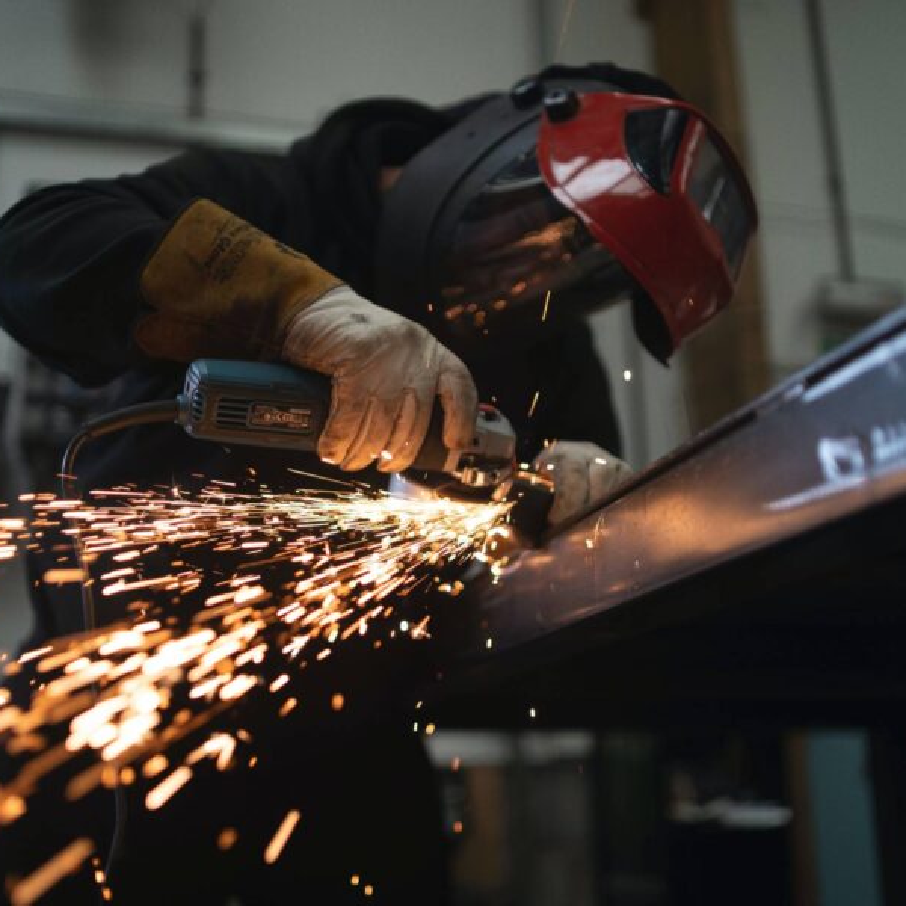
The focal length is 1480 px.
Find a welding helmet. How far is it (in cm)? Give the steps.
Pixel: (568, 216)
Opposite edges: (381, 234), (752, 201)
Size in the image = √((752 − 381)² + (234 − 201)²) = 372 px
Real size ≈ 32.1 cm
Depth = focal length × real size / size in the image = 1480 × 32.1 / 372 = 127.7 cm
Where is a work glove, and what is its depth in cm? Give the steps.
Pixel: (379, 381)
Opposite edges: (304, 308), (459, 449)
Size in the image = √((459 − 304)² + (449 − 308)²) = 210 px
Real size ≈ 15.4 cm
Depth = focal length × real size / size in the image = 1480 × 15.4 / 210 = 108.5 cm
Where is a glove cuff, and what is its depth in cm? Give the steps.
Pixel: (222, 289)
Opposite edges: (147, 301), (338, 280)
Size in the image = √((338 − 147)² + (301 − 280)²) = 192 px
Real size ≈ 14.5 cm
Depth = focal length × real size / size in the image = 1480 × 14.5 / 192 = 111.8 cm
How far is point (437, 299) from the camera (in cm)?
126.8
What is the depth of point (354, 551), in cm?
128.0
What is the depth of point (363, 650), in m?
1.22
